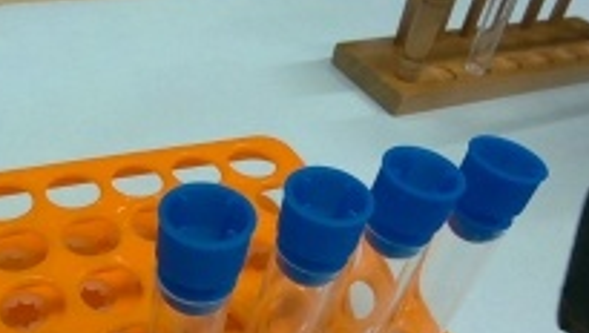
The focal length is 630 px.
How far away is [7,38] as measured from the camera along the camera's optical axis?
36.9cm

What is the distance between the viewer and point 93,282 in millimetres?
174

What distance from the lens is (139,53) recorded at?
38.6cm

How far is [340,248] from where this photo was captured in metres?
0.113

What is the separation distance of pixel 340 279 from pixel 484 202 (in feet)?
0.121

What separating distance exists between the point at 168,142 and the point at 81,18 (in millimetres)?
150

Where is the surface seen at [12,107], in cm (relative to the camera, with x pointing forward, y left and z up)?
(31.2, 14.9, 3.1)

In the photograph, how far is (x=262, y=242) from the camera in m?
0.203

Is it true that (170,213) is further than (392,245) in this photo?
No

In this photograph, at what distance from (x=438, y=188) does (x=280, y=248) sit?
0.114 ft

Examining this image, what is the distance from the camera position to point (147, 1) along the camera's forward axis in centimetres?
45.2

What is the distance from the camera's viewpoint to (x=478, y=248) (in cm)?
14.9

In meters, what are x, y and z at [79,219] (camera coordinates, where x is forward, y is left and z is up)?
(0.190, 0.068, -0.017)

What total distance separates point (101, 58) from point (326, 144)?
0.480ft

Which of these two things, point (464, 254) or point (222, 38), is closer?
point (464, 254)

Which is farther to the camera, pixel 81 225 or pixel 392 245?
pixel 81 225

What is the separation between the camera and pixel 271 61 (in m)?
0.410

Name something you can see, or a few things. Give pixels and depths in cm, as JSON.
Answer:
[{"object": "capped tubes", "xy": [323, 228], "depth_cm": 10.9}]
